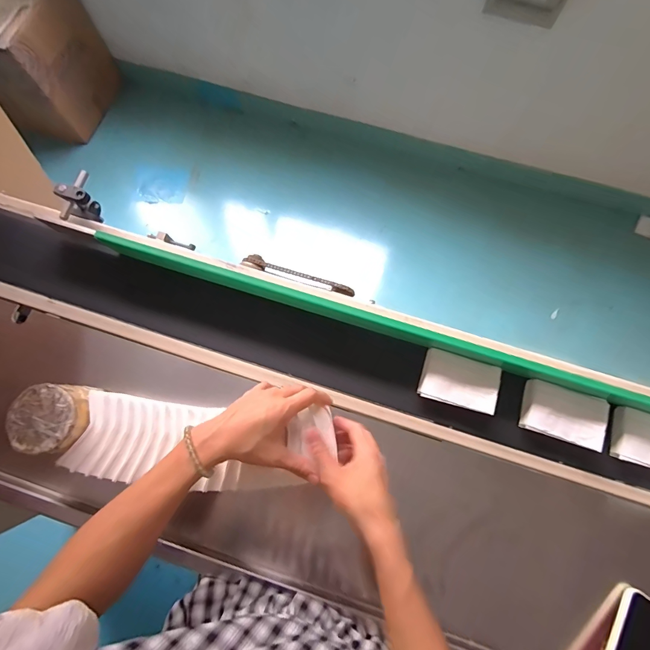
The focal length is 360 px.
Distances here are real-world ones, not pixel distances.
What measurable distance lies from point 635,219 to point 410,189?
1.058 meters

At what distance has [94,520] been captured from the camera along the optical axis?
35.5 centimetres

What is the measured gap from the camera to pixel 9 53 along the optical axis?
1.284 meters

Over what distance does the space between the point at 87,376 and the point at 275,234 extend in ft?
4.931

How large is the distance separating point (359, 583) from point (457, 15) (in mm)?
1770

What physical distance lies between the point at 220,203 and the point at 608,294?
2.041 m

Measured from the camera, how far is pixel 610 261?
1799mm

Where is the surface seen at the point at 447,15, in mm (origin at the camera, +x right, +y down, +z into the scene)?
(457, -1153, 1323)

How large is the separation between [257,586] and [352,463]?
0.192 meters

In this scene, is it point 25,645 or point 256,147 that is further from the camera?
point 256,147

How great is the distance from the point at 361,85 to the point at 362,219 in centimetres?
70.7

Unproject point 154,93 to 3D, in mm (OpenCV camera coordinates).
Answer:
(-741, -1006, 1547)

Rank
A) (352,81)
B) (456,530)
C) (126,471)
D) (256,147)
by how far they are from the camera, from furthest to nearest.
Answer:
(256,147), (352,81), (456,530), (126,471)

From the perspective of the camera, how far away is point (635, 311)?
1758 mm

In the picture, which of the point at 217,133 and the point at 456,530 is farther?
the point at 217,133

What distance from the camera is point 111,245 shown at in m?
0.525

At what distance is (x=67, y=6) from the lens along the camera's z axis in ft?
4.553

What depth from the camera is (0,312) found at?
66.5 centimetres

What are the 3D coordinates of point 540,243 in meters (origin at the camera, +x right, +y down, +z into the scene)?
(1.091, -0.410, 1.799)

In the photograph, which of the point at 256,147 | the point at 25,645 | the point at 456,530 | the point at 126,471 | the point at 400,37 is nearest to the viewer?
the point at 25,645

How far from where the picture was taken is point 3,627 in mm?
257

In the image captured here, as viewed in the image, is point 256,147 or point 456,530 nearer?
point 456,530

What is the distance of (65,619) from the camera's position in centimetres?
26.4
